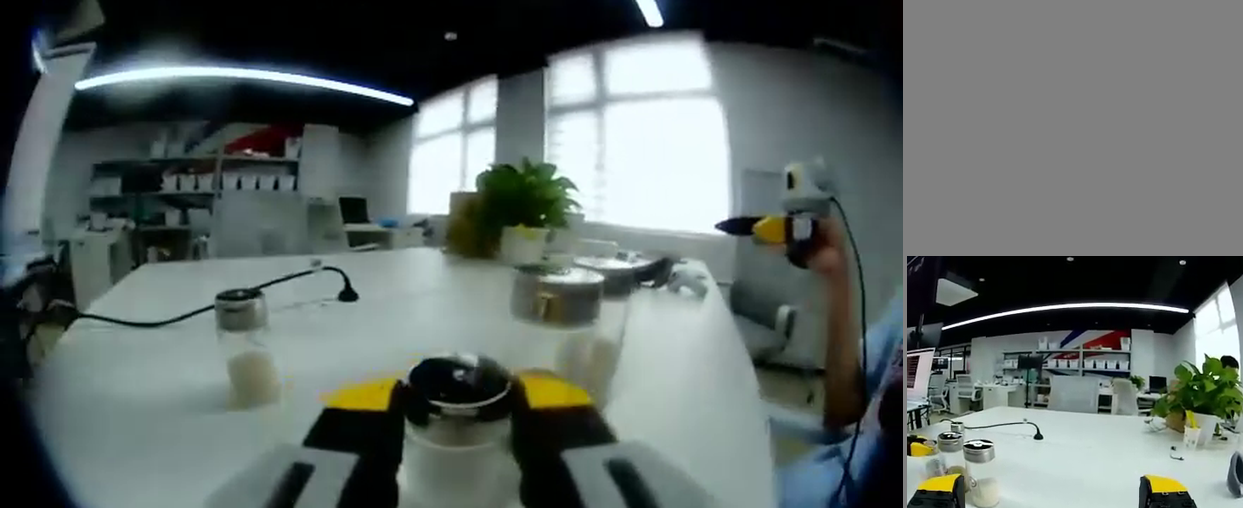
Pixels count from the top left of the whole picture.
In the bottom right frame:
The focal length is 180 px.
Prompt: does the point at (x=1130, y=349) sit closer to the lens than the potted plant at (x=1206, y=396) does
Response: Nope

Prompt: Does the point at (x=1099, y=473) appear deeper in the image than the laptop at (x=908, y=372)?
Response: Nope

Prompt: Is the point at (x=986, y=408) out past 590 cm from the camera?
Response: Nope

